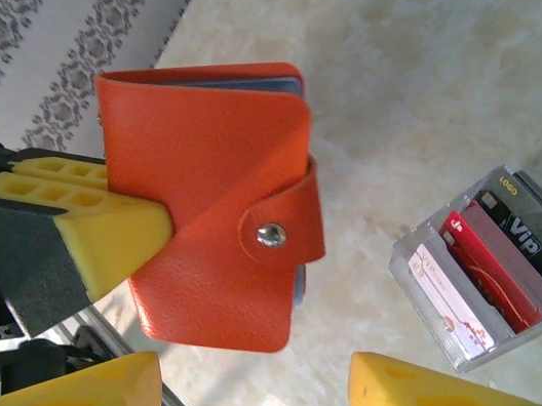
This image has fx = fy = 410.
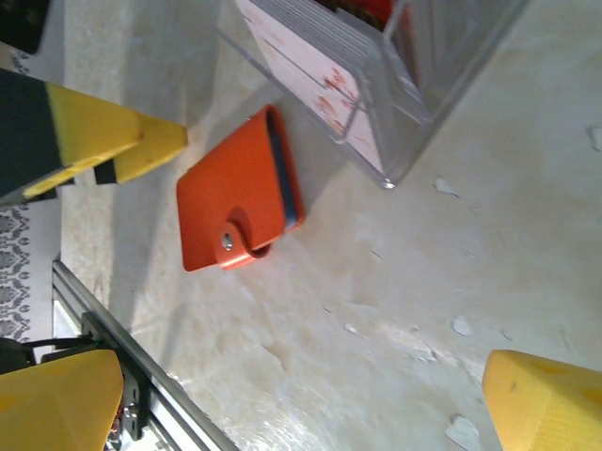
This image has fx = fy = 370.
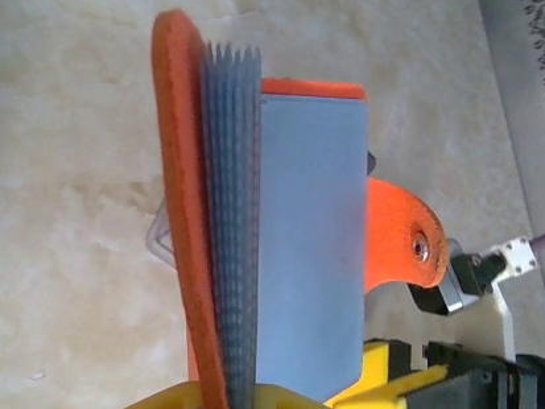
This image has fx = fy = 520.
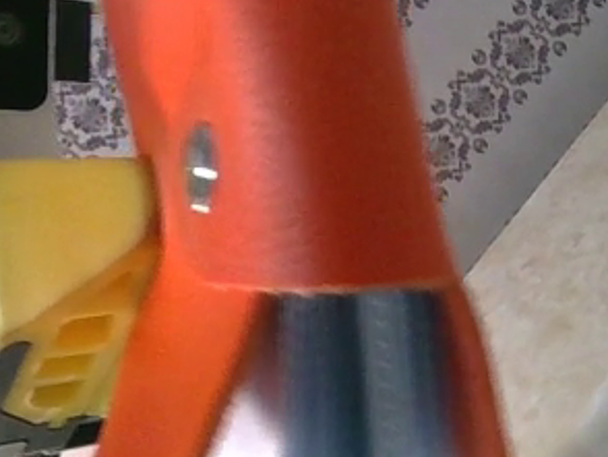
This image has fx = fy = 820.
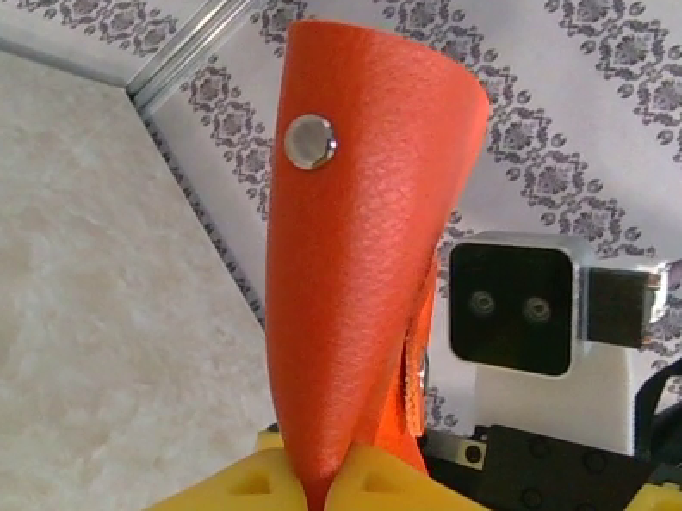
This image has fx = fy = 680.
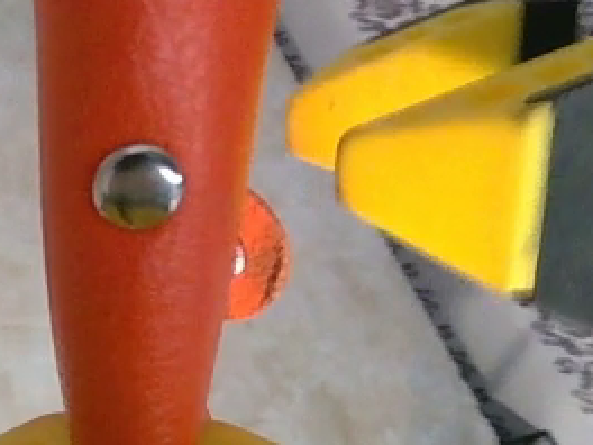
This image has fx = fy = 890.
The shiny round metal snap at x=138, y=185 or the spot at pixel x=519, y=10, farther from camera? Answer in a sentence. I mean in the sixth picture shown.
The spot at pixel x=519, y=10 is further away.
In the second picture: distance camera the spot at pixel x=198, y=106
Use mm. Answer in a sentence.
It's 276 mm away.
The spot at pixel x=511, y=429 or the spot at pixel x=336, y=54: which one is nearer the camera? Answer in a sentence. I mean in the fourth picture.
The spot at pixel x=336, y=54 is nearer the lens.
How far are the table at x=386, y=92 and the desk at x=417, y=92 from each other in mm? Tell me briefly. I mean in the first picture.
Just about 32 mm.
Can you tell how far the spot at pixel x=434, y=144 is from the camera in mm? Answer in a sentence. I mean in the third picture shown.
I'd say 598 mm.
